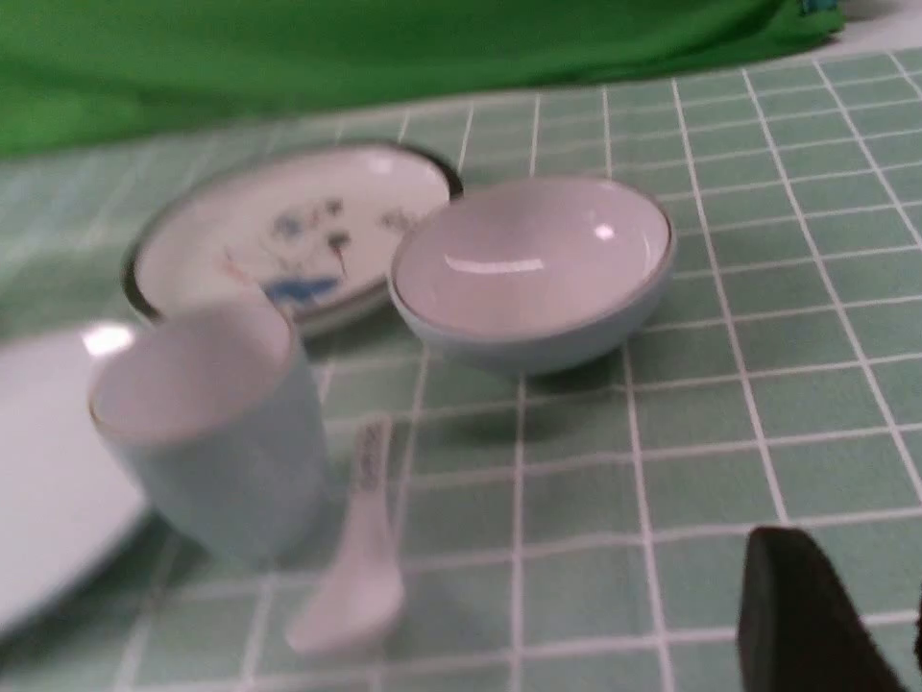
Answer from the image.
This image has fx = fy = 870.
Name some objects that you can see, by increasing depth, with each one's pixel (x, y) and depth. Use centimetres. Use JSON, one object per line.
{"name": "white spoon", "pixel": [361, 596], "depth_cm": 30.8}
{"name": "white cup", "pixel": [214, 409], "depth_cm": 33.8}
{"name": "white bowl", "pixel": [544, 275], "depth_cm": 45.1}
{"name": "white plate", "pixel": [318, 233], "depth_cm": 53.2}

